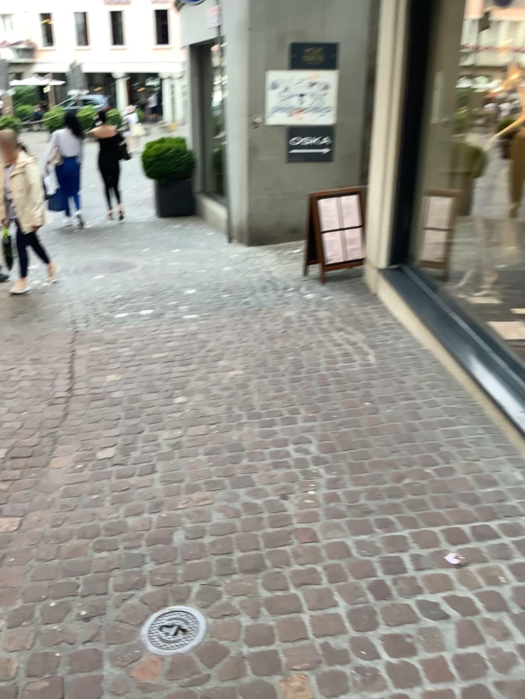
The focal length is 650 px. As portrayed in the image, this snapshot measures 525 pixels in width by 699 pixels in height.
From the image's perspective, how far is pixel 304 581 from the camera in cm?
222

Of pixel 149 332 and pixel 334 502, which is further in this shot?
pixel 149 332

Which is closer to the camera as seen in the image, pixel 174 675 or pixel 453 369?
pixel 174 675

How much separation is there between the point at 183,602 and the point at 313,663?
0.49 metres

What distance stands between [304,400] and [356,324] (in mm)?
1426

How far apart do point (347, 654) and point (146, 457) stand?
4.78ft

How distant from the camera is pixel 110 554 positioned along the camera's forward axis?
2.39 m

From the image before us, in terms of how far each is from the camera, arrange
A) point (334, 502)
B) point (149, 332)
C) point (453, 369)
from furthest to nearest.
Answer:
point (149, 332)
point (453, 369)
point (334, 502)

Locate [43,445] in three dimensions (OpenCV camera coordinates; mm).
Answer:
(-1086, 475, 3210)

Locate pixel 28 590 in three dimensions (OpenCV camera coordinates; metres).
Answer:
(-0.79, 0.82, 2.21)

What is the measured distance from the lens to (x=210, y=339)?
15.3 feet

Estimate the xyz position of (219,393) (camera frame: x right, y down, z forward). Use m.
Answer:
(-0.25, 0.26, 3.76)

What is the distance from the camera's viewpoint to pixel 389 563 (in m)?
2.29

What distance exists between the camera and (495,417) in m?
3.29

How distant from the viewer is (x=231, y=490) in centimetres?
278

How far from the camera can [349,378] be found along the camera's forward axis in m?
3.89

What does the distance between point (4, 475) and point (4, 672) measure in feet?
3.90

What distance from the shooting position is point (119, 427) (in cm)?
339

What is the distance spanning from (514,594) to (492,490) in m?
0.62

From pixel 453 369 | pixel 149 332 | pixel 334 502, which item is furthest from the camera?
pixel 149 332

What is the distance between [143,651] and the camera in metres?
1.96

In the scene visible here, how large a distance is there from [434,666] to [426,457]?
120 cm
